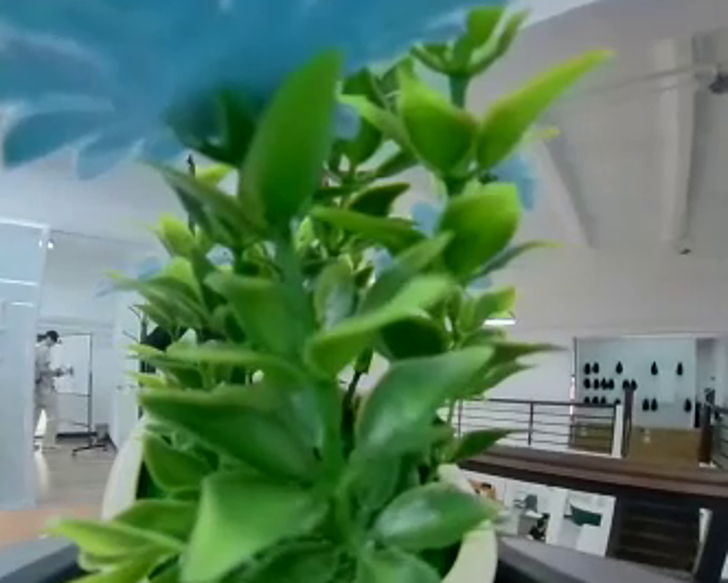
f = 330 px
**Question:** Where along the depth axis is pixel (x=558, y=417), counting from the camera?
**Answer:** approx. 584.6 centimetres

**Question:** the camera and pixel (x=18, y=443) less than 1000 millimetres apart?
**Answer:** no

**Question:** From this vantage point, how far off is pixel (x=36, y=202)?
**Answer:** approx. 206.1 centimetres

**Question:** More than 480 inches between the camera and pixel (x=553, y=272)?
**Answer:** no

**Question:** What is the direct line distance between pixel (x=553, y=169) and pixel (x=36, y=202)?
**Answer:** approx. 527.5 centimetres

